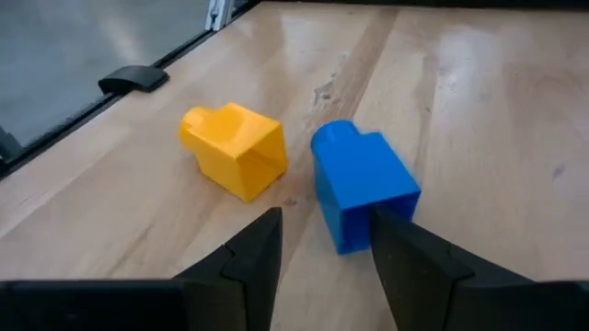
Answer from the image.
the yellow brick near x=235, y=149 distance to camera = 13.4 cm
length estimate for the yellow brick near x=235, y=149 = 6.2 cm
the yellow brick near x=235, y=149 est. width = 4.3 cm
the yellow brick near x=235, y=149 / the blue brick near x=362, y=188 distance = 5.9 cm
